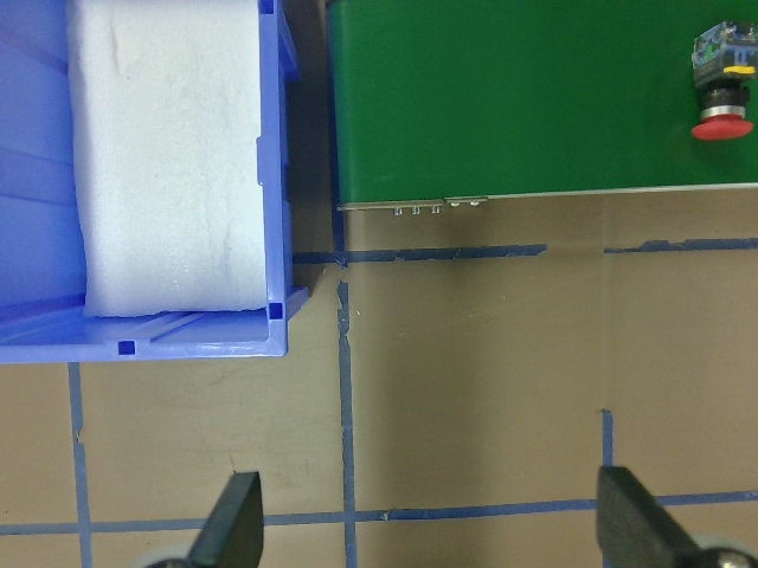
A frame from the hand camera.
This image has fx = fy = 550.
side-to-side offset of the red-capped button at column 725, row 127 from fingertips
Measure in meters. 0.233 meters to the right
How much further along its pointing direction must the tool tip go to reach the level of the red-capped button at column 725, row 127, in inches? 10.0 inches
